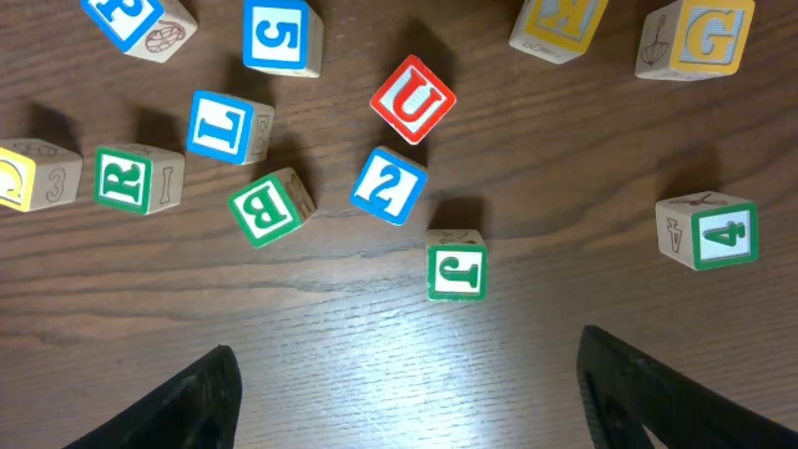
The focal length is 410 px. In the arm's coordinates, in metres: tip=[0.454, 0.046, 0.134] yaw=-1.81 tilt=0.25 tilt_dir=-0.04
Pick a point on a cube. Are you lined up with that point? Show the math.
Cube: at (40, 167)
Going straight down, the gripper lands at: (408, 239)
Gap right in the image ~ -0.189 m
Gap up in the image ~ 0.042 m
Image right, in the arm's axes = (cos(yaw), sin(yaw)) = (cos(-1.81), sin(-1.81)) = (-0.237, -0.972)
Image up, in the arm's axes = (-sin(yaw), cos(yaw)) = (0.972, -0.237)
Move = gap right * image right + gap up * image up = -0.189 * (-0.237, -0.972) + 0.042 * (0.972, -0.237) = (0.086, 0.174) m
New position = tip + move = (0.454, 0.046) + (0.086, 0.174) = (0.540, 0.220) m
Distance to move = sqrt(0.086**2 + 0.174**2) = 0.194 m
Lined up (within 0.02 m)? 0.194 >= 0.02, so no
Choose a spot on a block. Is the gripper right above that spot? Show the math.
Block: at (707, 217)
Going straight down, the gripper lands at: (408, 239)
Gap right in the image ~ 0.144 m
Gap up in the image ~ 0.020 m
Image right, in the arm's axes = (cos(yaw), sin(yaw)) = (cos(-1.81), sin(-1.81)) = (-0.237, -0.972)
Image up, in the arm's axes = (-sin(yaw), cos(yaw)) = (0.972, -0.237)
Move = gap right * image right + gap up * image up = 0.144 * (-0.237, -0.972) + 0.020 * (0.972, -0.237) = (-0.015, -0.145) m
New position = tip + move = (0.454, 0.046) + (-0.015, -0.145) = (0.439, -0.099) m
Distance to move = sqrt((-0.015)**2 + (-0.145)**2) = 0.146 m
Lined up (within 0.02 m)? 0.146 >= 0.02, so no
